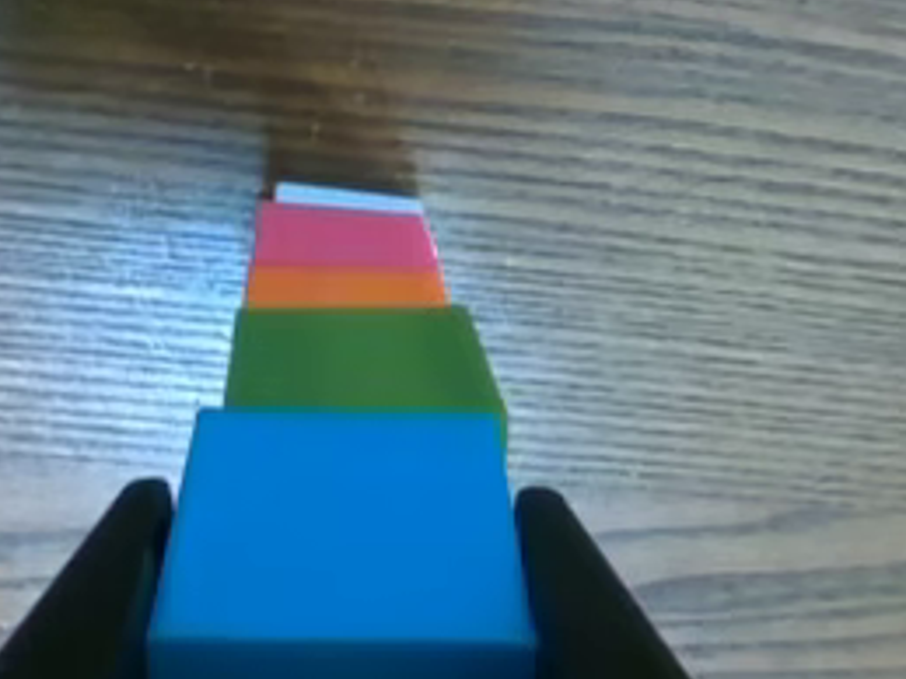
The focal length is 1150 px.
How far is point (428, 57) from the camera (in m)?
0.198
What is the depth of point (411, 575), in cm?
8.2
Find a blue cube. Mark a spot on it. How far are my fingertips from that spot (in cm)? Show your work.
Where the fingertips would meet: at (337, 553), depth ≈ 9.9 cm
Blue cube: at (344, 624), depth ≈ 7.7 cm
Ahead = object depth - fingertip depth = 7.7 - 9.9 = -2.2 cm
Right of the fingertips ≈ 0.0 cm
Down from the fingertips ≈ -0.2 cm
Straight-line distance = sqrt(ahead^2 + right^2 + down^2) = sqrt((-2.2)^2 + 0.0^2 + (-0.2)^2) = 2.2 cm
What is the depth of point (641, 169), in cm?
20.5
